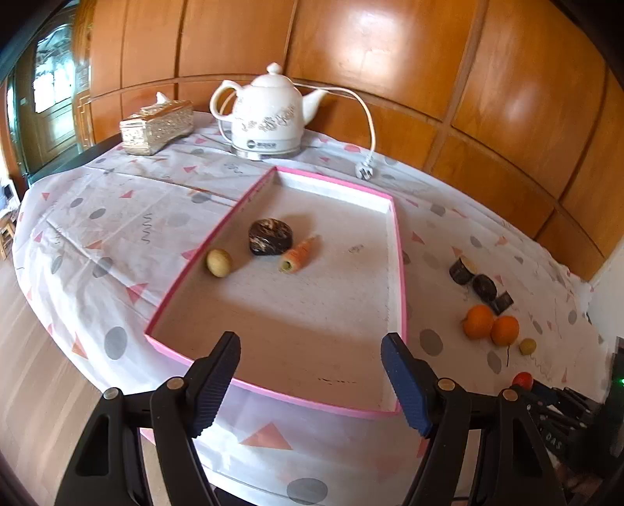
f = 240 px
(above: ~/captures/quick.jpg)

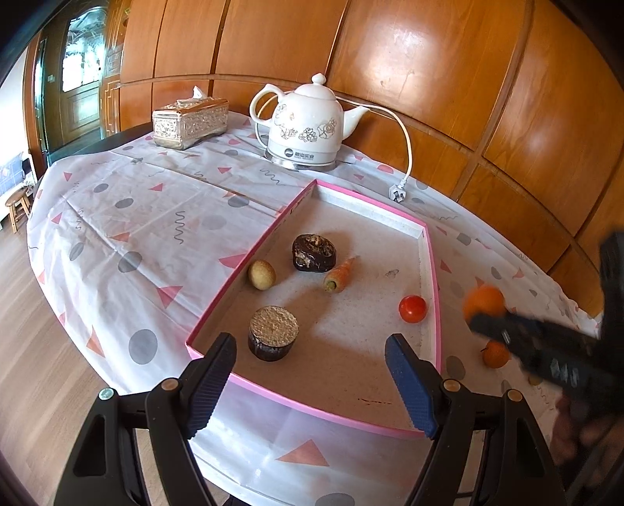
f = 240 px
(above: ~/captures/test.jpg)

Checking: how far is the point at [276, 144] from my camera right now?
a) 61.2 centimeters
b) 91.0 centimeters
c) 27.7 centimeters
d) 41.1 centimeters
d)
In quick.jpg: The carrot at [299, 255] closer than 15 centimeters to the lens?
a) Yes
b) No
b)
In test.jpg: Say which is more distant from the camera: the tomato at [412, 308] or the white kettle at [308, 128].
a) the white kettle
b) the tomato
a)
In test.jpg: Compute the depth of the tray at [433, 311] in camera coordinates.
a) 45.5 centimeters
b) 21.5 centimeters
b)
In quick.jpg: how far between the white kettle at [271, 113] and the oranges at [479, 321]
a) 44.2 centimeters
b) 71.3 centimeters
a)
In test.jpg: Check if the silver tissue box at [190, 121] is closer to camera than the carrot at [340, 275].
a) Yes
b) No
b)
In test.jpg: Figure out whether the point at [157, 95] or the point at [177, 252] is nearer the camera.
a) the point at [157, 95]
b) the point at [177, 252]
b)
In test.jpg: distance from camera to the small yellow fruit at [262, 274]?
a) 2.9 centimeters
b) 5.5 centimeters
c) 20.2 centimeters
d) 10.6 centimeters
c)
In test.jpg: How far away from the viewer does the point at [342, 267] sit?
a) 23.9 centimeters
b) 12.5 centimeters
a)
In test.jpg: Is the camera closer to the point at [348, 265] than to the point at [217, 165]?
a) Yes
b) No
a)
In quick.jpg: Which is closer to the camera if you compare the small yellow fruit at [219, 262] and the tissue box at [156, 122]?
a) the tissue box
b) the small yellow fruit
b)
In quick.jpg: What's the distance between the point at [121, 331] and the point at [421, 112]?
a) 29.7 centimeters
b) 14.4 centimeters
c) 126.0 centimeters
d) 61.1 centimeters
d)
